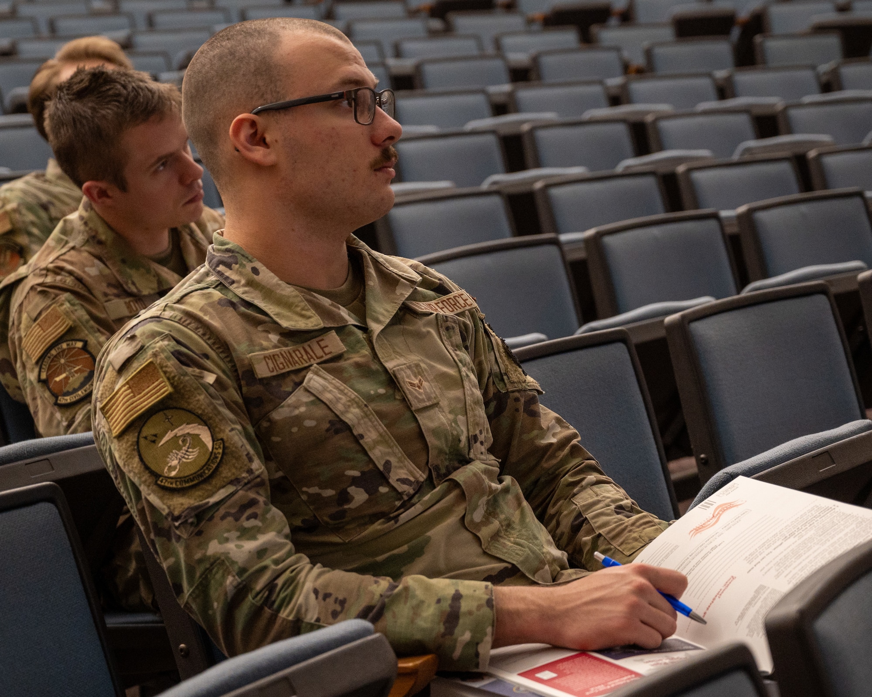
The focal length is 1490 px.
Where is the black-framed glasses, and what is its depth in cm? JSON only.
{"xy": [354, 99], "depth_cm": 150.8}
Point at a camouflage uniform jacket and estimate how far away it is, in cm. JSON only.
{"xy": [345, 456], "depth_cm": 143.0}
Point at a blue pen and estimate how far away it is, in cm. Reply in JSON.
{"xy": [667, 596], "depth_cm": 136.2}
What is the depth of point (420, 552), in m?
1.435
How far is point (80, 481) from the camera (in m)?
1.632
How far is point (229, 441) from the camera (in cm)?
135.8
